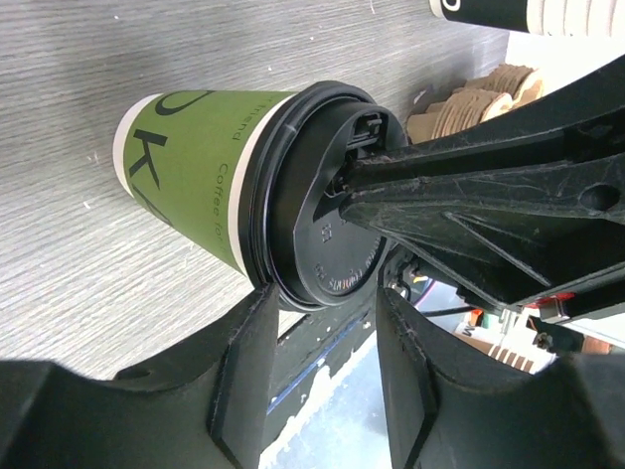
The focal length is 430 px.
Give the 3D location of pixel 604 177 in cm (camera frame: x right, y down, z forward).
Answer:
(8.1, -1.6, 11.5)

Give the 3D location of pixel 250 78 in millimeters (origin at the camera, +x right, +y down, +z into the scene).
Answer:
(-37, -94, 261)

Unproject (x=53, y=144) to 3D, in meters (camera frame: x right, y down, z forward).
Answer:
(-0.111, -0.038, 0.188)

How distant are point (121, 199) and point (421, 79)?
331 mm

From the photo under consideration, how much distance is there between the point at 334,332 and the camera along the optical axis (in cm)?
44.2

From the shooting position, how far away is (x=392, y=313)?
109mm

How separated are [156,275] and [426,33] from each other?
34.0 centimetres

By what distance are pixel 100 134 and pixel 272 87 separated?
11.5 centimetres

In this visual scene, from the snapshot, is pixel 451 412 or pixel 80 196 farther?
pixel 80 196

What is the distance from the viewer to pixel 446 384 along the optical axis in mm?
61

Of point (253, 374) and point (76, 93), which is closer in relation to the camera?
point (253, 374)

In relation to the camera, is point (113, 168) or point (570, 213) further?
point (113, 168)

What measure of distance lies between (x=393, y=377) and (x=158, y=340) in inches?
7.91

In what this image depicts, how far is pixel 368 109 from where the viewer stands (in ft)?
0.493

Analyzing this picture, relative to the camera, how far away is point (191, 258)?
26.7 centimetres

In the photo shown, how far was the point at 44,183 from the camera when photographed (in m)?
0.189

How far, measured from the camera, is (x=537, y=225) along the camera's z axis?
141 mm

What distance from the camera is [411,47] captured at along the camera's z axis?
0.402 metres

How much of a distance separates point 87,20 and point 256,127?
10.1 centimetres

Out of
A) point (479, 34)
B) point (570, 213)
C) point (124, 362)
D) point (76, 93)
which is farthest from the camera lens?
point (479, 34)

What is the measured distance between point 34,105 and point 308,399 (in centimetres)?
35.7

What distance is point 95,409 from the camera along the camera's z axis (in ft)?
0.138

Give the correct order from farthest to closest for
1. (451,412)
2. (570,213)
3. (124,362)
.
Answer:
(124,362) → (570,213) → (451,412)
